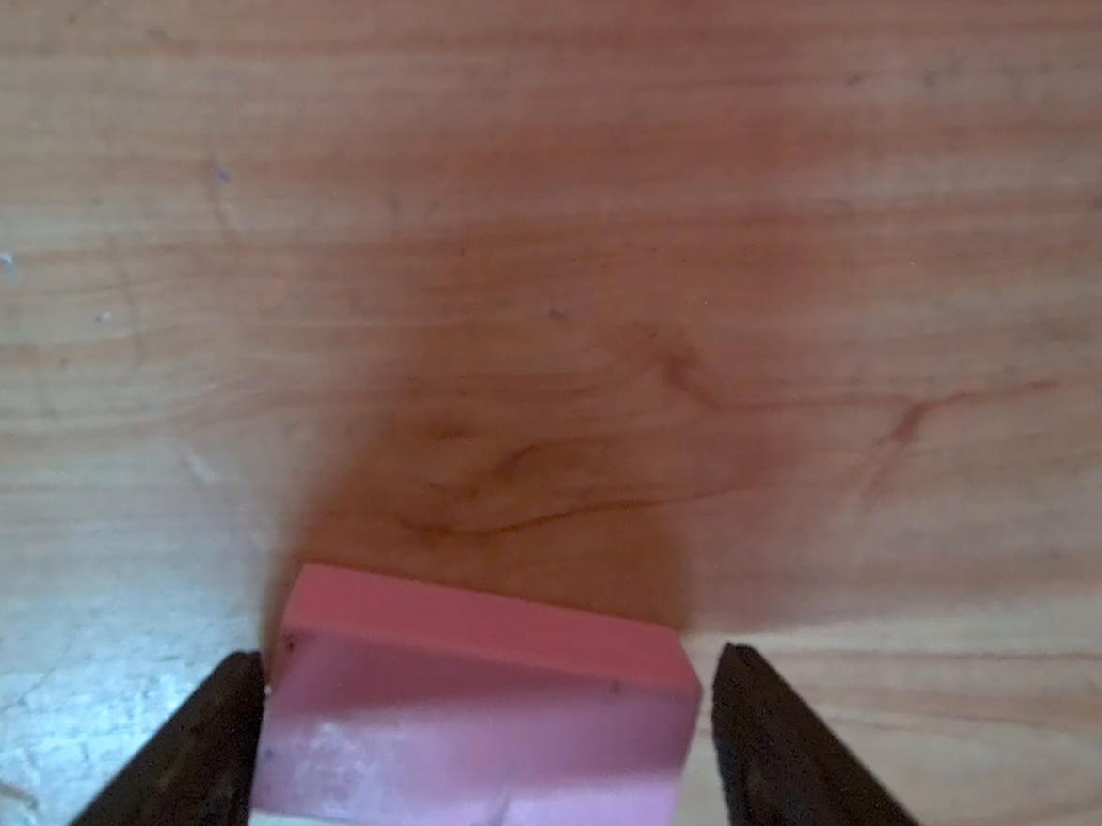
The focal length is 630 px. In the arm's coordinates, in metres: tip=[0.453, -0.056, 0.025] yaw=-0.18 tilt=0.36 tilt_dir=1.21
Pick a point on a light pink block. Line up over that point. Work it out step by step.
Light pink block: pixel (469, 751)
Going straight down, the gripper lands at: (497, 689)
Offset right in the picture ~ -0.005 m
Offset up in the picture ~ -0.003 m
Picture right, in the arm's axes = (cos(yaw), sin(yaw)) = (cos(-0.18), sin(-0.18)) = (0.984, -0.179)
Picture up, in the arm's axes = (-sin(yaw), cos(yaw)) = (0.179, 0.984)
Move = offset right * picture right + offset up * picture up = -0.005 * (0.984, -0.179) + (-0.003) * (0.179, 0.984) = (-0.005, -0.002) m
New position = tip + move = (0.453, -0.056) + (-0.005, -0.002) = (0.448, -0.058) m
Length of the move = sqrt((-0.005)**2 + (-0.002)**2) = 0.005 m
Lined up before moving (within 0.02 m)? 0.005 < 0.02, so yes
